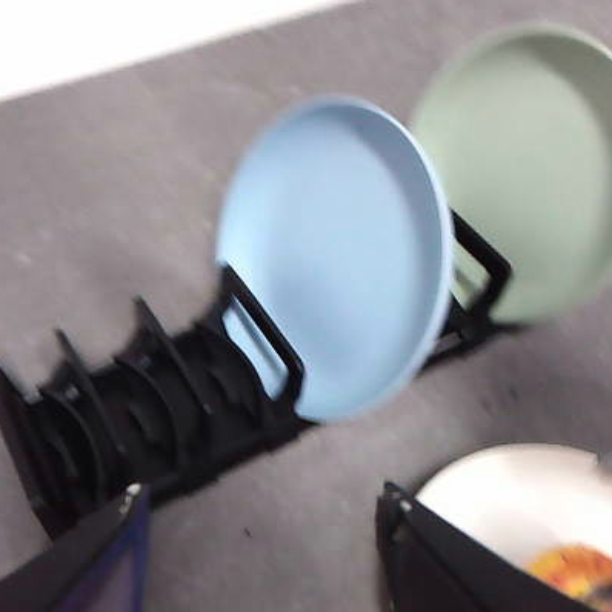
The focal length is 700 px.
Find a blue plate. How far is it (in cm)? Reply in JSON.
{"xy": [335, 234], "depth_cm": 45.8}
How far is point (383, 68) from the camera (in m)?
0.755
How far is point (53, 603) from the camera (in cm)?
8.7
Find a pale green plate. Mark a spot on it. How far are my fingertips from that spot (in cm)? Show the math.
Where the fingertips would meet: at (263, 508), depth ≈ 13.3 cm
Pale green plate: at (534, 126), depth ≈ 48.9 cm
Forward = object depth − fingertip depth = 48.9 − 13.3 = 35.6 cm
Right of the fingertips ≈ 18.8 cm
Down from the fingertips ≈ -19.4 cm
Total distance = √(forward² + right² + down²) = √(35.6² + 18.8² + (-19.4)²) = 44.7 cm
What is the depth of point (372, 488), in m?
0.466
